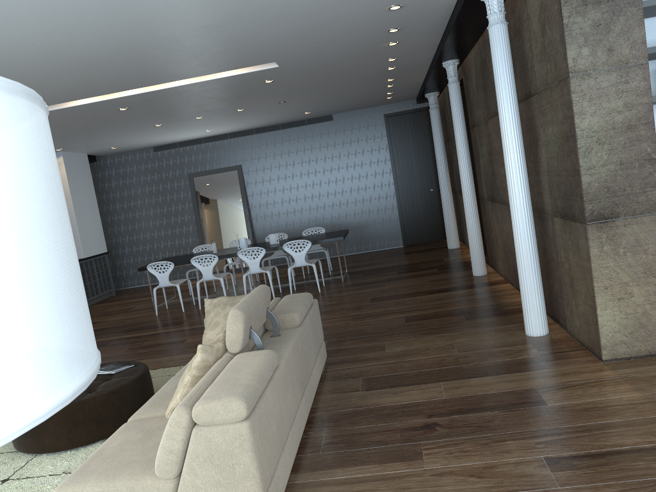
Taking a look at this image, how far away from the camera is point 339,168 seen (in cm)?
1207

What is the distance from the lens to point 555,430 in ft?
10.4

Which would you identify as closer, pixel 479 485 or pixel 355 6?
pixel 479 485

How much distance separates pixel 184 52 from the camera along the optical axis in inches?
210

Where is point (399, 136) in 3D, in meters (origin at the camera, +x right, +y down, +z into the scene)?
(1.50, -2.31, 11.95)

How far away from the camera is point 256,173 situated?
40.2 feet

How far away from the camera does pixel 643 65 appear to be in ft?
12.3

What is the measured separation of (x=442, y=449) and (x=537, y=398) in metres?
0.85

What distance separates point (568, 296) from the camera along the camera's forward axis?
15.1 feet

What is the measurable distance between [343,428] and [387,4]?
11.5 ft

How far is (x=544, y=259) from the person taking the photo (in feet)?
16.9

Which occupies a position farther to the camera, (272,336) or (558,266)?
(558,266)

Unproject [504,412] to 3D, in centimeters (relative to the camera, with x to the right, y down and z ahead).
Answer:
(109, 103, 350)

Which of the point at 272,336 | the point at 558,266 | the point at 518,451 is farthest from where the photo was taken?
the point at 558,266

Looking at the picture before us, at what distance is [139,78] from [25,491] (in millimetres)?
4195

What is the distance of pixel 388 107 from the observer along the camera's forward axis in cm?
1182

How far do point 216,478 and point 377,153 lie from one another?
9.99 metres

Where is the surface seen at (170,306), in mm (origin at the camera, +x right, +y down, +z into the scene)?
(-2625, 1006, 9442)

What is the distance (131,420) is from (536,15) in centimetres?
403

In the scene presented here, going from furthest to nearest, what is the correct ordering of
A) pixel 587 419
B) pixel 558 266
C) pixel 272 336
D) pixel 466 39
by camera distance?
pixel 466 39 > pixel 558 266 > pixel 272 336 > pixel 587 419

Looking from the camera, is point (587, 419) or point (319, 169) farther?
point (319, 169)

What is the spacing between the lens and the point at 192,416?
2532 mm

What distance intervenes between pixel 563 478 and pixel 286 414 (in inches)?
56.9
